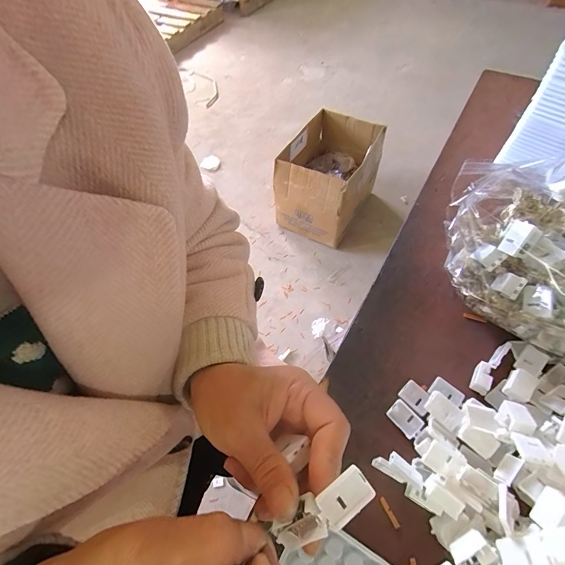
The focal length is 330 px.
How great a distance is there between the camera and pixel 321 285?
121.4 cm

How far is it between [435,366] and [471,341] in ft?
0.155

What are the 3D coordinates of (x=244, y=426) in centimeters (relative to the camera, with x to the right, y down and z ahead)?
(-2.3, 8.6, 20.0)

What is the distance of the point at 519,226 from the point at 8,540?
1.281ft

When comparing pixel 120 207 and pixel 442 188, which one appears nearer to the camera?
pixel 120 207

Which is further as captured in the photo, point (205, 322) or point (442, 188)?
point (442, 188)

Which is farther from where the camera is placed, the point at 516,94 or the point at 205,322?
the point at 516,94

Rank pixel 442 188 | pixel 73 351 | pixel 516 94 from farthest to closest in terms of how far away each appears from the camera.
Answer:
pixel 516 94 → pixel 442 188 → pixel 73 351

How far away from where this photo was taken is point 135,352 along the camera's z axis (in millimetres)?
221

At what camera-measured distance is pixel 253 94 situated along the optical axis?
6.338 feet

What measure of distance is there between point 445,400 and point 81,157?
0.320 m

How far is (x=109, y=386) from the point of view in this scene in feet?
0.714

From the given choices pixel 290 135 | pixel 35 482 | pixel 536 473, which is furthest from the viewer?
pixel 290 135

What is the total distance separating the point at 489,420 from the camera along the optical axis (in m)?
0.263

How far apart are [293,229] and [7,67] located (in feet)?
3.870

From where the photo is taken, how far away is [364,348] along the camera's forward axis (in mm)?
331

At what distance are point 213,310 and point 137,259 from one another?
3.44 inches

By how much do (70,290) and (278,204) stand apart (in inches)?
44.25

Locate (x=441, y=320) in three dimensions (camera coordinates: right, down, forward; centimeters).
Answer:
(16.3, 3.9, 34.2)

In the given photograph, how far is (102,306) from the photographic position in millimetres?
195

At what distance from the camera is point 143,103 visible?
0.648 feet

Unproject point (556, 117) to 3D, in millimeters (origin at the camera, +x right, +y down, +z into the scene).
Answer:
(313, -189, 382)

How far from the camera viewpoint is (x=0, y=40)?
0.157 metres
